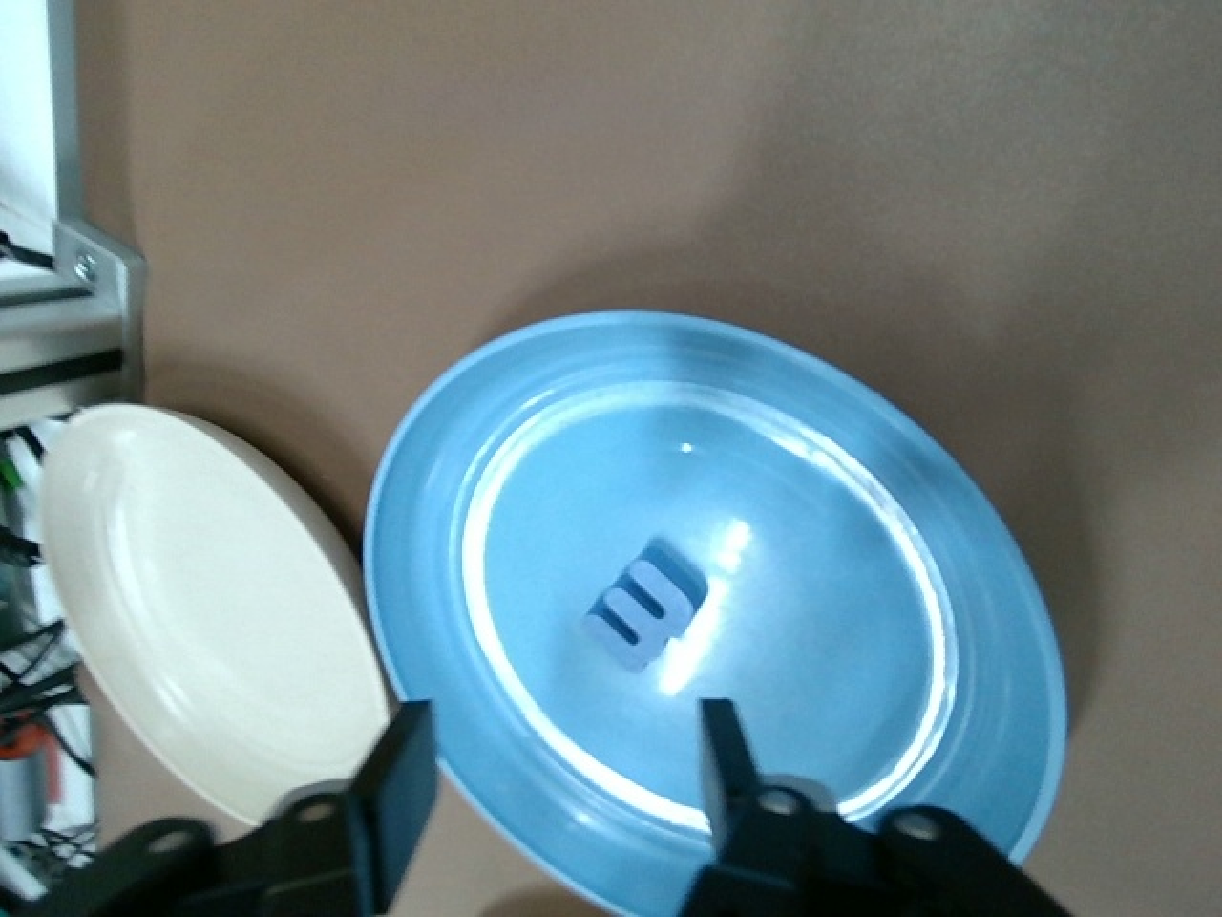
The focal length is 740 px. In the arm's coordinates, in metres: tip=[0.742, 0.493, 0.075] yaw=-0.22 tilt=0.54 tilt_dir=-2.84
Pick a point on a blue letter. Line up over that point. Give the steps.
Blue letter: at (646, 604)
Spot straight below the gripper: (660, 612)
Error right in the picture ≈ -0.005 m
Error up in the picture ≈ 0.002 m
Picture right, in the arm's axes = (cos(yaw), sin(yaw)) = (cos(-0.22), sin(-0.22)) = (0.976, -0.218)
Picture up, in the arm's axes = (-sin(yaw), cos(yaw)) = (0.218, 0.976)
Move = error right · picture right + error up · picture up = -0.005 · (0.976, -0.218) + 0.002 · (0.218, 0.976) = (-0.004, 0.003) m
Target = tip + move = (0.742, 0.493) + (-0.004, 0.003) = (0.738, 0.496) m
Length of the move = √((-0.004)² + 0.003²) = 0.005 m
Lined up to begin with (within 0.02 m)? 0.005 < 0.02, so yes
